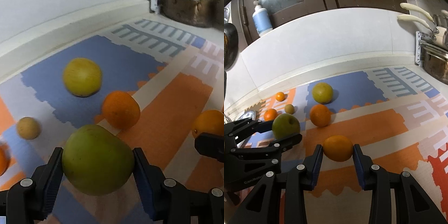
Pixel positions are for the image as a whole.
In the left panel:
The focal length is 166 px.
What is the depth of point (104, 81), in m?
0.234
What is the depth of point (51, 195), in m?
0.078
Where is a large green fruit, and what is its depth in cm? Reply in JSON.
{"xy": [97, 169], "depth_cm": 9.4}
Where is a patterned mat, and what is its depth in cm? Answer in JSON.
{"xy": [167, 109], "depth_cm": 18.9}
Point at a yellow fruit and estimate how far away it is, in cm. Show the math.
Pixel: (82, 77)
Opposite edges: (62, 77), (102, 77)
Size in the image = 102 - 62 = 40 px
Actual size ≈ 4.9 cm
Depth = focal length × actual size / size in the image = 166 × 4.9 / 40 = 20.3 cm
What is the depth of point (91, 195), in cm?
10.5
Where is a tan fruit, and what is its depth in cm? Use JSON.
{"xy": [29, 128], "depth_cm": 16.6}
